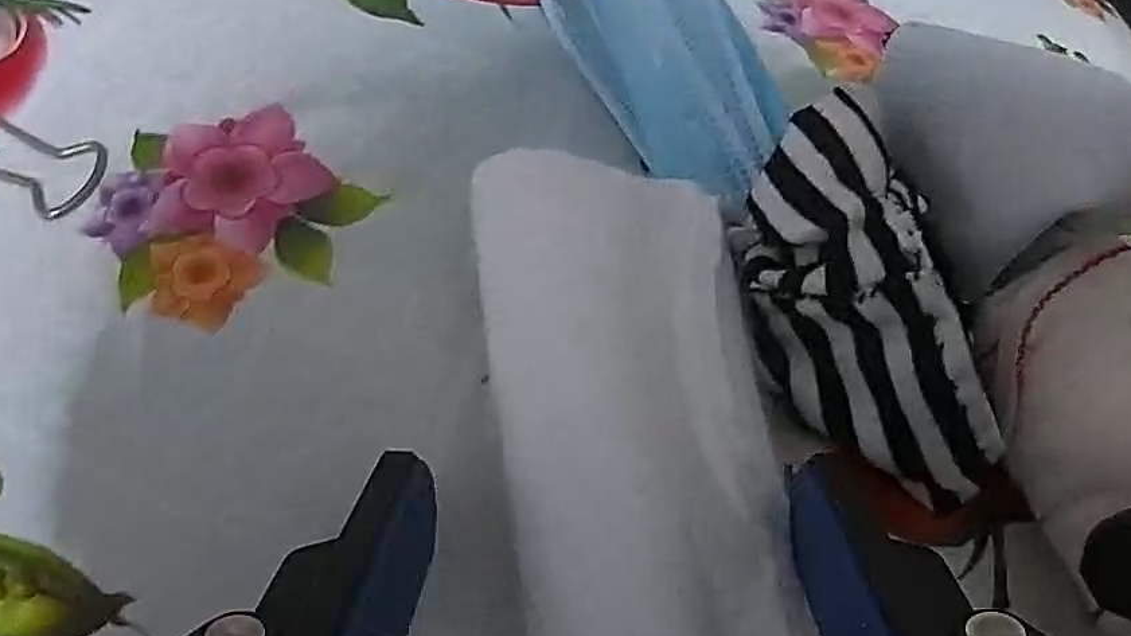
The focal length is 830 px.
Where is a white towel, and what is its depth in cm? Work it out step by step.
Pixel: (644, 486)
Edge pixels: (504, 461), (763, 423)
Size in pixels = sqrt((763 - 504)**2 + (461 - 423)**2) = 262 px
Physical size ~ 4.2 cm
Depth = focal length * physical size / size in pixels = 830 * 4.2 / 262 = 13.3 cm
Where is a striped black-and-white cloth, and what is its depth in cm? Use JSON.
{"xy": [853, 315], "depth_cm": 13.8}
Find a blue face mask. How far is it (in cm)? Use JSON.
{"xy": [651, 30], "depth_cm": 16.5}
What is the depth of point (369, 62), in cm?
18.5
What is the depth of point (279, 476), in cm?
12.4
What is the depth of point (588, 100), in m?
0.193
